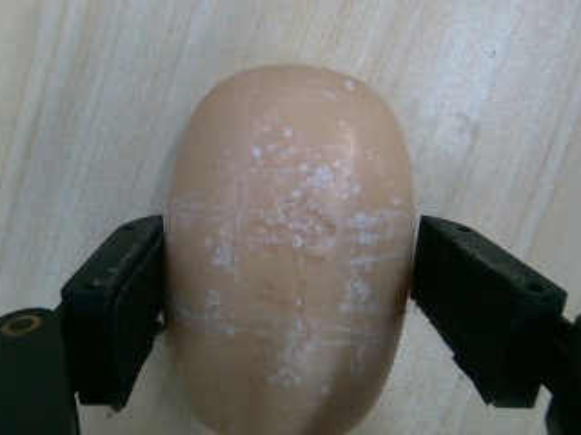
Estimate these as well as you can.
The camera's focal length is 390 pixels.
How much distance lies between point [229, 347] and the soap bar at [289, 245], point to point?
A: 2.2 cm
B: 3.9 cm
A: 2.2 cm
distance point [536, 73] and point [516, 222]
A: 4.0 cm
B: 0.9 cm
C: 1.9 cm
A: 4.0 cm
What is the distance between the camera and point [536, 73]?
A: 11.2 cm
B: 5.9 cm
A: 11.2 cm
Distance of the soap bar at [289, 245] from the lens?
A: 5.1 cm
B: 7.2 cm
B: 7.2 cm
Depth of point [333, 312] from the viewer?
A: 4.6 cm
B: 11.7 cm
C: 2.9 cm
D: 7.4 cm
D: 7.4 cm
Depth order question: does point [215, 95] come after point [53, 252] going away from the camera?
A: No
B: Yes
A: No
